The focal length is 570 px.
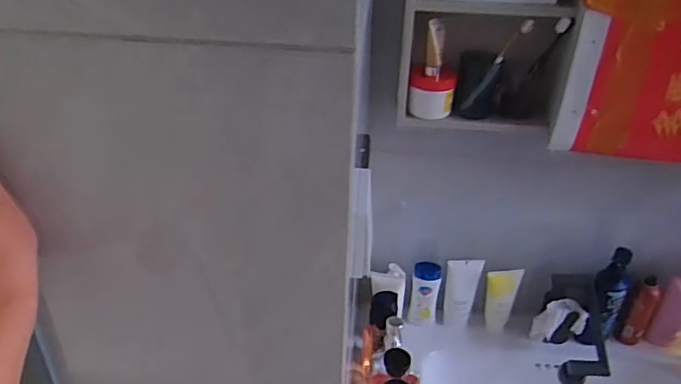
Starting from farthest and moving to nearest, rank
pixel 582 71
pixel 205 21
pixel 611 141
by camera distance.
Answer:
pixel 611 141
pixel 582 71
pixel 205 21

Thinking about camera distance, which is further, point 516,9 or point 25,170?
point 516,9

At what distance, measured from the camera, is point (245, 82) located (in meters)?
0.36

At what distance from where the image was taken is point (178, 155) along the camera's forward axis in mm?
397

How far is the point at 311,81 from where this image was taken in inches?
14.08

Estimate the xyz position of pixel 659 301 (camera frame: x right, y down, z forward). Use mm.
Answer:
(706, 241, 1260)

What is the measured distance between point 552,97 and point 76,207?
764mm

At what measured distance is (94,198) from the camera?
1.392ft

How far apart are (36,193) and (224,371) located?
22.4 centimetres

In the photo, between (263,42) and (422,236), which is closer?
(263,42)

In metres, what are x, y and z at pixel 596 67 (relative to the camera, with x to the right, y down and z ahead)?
(0.393, -0.191, 0.872)

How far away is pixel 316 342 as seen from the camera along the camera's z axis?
48.2cm

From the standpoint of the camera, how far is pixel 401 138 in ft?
3.96

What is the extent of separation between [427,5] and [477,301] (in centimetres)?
71.1

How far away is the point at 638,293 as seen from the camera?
126.8cm

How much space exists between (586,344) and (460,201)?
40.5 cm

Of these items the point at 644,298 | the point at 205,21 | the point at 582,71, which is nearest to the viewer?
the point at 205,21

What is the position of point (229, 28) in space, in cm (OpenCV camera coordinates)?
(-6.8, -10.0, 34.8)

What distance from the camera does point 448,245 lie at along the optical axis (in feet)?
4.42

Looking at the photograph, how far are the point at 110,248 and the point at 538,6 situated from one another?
72.7 cm

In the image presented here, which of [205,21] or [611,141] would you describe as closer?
[205,21]

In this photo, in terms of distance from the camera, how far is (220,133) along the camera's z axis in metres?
0.38

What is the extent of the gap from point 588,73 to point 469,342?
70.4 cm
